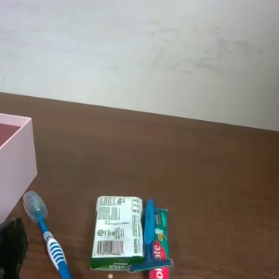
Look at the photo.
side offset from the jaws to the blue razor at (148, 225) (m; positive means right): +0.002
the blue toothbrush at (49, 235) alignment move from the gripper axis (m; count right and up as positive): [-0.104, -0.133]
the green-and-white packet at (119, 233) target offset from the jaw tips (m; use signs: + is right and up and forward): [-0.028, -0.126, +0.124]
approach-axis distance from the jaw tips to the blue razor at (148, 225) (m): 0.142
forward distance from the fingertips along the gripper's pointing direction to the blue toothbrush at (49, 235) (m): 0.127
